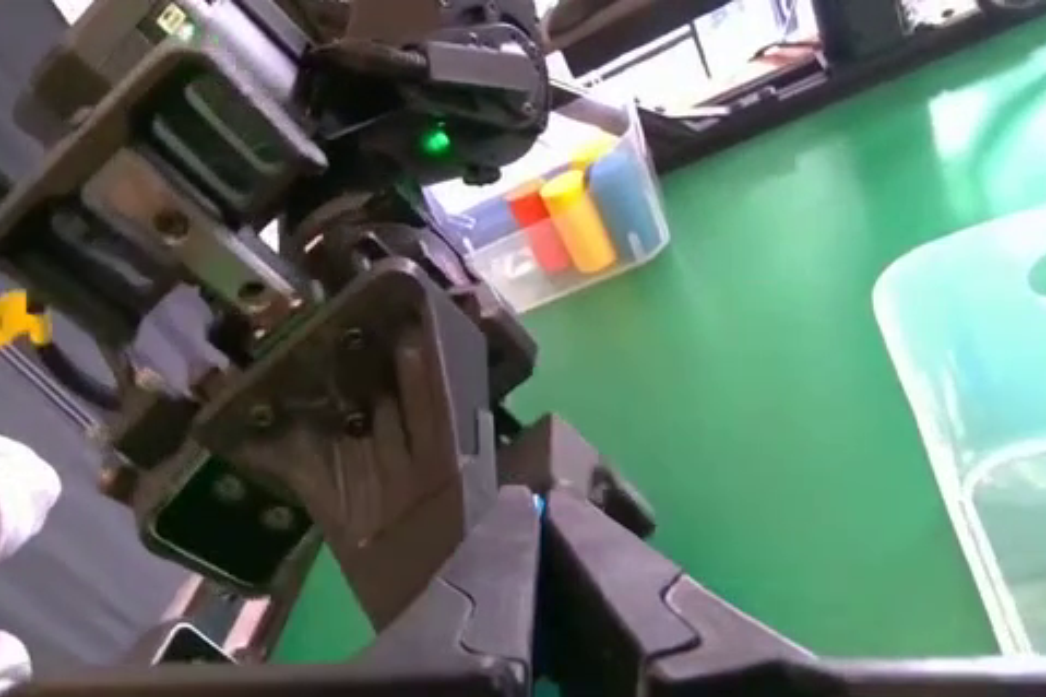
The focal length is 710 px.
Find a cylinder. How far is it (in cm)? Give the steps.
Pixel: (577, 219)
Edge pixels: (559, 174), (598, 272)
Span in the image = √((598 - 559)² + (272 - 174)²) = 105 px
Physical span ≈ 6.7 cm
Distance = focal length × physical span / span in the image = 710 × 6.7 / 105 = 45.3 cm
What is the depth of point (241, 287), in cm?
14.2
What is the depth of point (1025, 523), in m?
0.213
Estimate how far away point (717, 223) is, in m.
0.451
